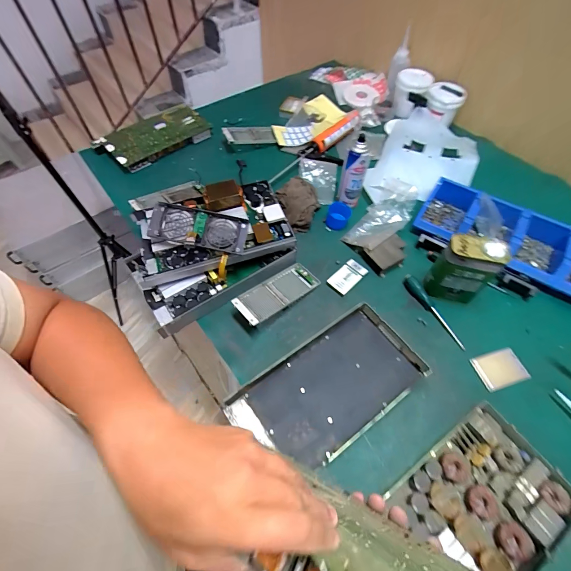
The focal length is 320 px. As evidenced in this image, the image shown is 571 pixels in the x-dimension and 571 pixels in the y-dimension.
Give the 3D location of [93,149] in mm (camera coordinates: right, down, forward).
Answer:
(-646, -457, 1077)

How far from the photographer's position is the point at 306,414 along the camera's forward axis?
66.5cm

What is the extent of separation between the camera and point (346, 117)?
1156mm

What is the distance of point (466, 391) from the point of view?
0.705 meters

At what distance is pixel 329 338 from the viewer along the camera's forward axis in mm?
751

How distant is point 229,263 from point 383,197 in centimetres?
53.9

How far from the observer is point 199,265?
0.767 meters

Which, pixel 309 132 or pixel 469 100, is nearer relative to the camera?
pixel 309 132

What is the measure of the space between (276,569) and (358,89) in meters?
1.574

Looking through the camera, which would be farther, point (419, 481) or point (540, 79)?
point (540, 79)

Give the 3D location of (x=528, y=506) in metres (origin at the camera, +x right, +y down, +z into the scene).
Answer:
(0.422, 0.383, 0.556)

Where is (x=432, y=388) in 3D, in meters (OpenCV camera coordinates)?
(0.326, 0.227, 0.709)

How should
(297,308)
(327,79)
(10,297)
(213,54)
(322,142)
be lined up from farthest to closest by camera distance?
(213,54) → (327,79) → (322,142) → (297,308) → (10,297)

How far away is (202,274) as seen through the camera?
793 millimetres

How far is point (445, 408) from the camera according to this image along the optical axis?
0.691 metres

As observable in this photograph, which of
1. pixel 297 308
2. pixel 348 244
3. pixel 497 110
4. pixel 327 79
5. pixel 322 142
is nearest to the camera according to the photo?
pixel 297 308

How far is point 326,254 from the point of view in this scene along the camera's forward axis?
35.52 inches

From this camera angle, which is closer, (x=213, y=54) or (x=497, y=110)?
(x=497, y=110)

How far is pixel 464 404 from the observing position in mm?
692

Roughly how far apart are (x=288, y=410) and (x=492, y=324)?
54.3 cm

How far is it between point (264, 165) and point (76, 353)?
0.993 metres

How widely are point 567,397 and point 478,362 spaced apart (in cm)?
18.8

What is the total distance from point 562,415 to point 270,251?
729mm
